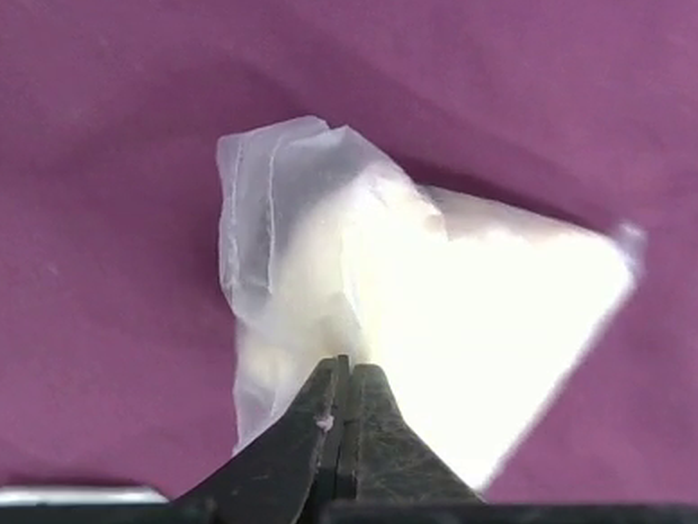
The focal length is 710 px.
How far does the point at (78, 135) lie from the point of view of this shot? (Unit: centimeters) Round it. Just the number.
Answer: 16
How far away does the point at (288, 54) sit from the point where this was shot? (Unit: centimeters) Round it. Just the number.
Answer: 16
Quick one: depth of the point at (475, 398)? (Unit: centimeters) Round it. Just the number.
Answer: 19
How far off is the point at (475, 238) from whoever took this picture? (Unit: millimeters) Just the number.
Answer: 168
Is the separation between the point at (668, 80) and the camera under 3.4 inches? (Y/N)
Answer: N
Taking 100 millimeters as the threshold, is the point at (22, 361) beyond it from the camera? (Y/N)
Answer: Y
